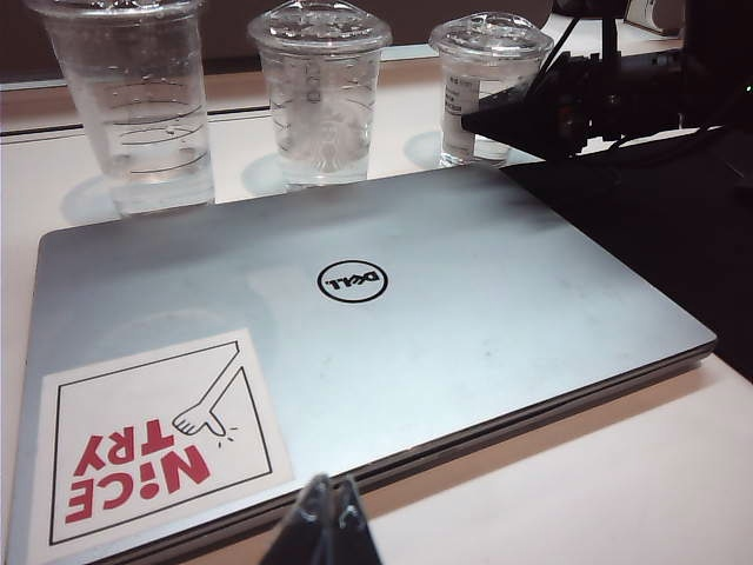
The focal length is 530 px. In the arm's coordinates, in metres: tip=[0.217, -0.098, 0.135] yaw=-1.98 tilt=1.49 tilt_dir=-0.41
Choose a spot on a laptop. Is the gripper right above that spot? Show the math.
Laptop: at (430, 317)
Spot straight below the gripper: below the picture
Offset right in the picture ≈ 0.031 m
Offset up in the picture ≈ 0.168 m
Picture right, in the arm's axes = (cos(yaw), sin(yaw)) = (cos(-1.98), sin(-1.98)) = (-0.398, -0.917)
Picture up, in the arm's axes = (-sin(yaw), cos(yaw)) = (0.917, -0.398)
Move = offset right × picture right + offset up × picture up = 0.031 × (-0.398, -0.917) + 0.168 × (0.917, -0.398) = (0.142, -0.095) m
New position = tip + move = (0.217, -0.098) + (0.142, -0.095) = (0.359, -0.193) m
Length of the move = √(0.142² + (-0.095)²) = 0.171 m
Lined up (within 0.02 m)? 0.171 ≥ 0.02, so no
